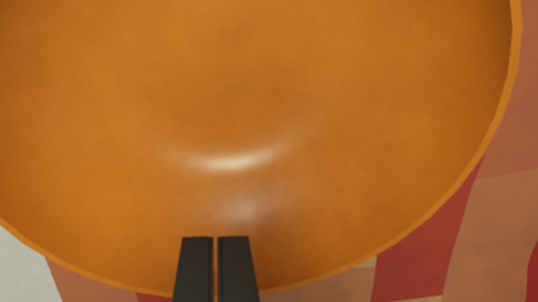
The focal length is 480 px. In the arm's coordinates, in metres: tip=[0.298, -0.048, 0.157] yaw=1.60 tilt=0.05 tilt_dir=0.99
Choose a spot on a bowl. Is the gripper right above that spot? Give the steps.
Bowl: pixel (216, 51)
Spot straight below the gripper: (204, 73)
Offset right in the image ≈ 0.005 m
Offset up in the image ≈ 0.010 m
Image right, in the arm's axes = (cos(yaw), sin(yaw)) = (cos(1.60), sin(1.60)) = (-0.029, 1.000)
Image up, in the arm's axes = (-sin(yaw), cos(yaw)) = (-1.000, -0.029)
Move = offset right * image right + offset up * image up = 0.005 * (-0.029, 1.000) + 0.010 * (-1.000, -0.029) = (-0.010, 0.005) m
Goal = tip + move = (0.298, -0.048) + (-0.010, 0.005) = (0.288, -0.043) m
Length of the move = sqrt((-0.010)^2 + 0.005^2) = 0.011 m
Lined up (within 0.02 m)? 0.011 < 0.02, so yes
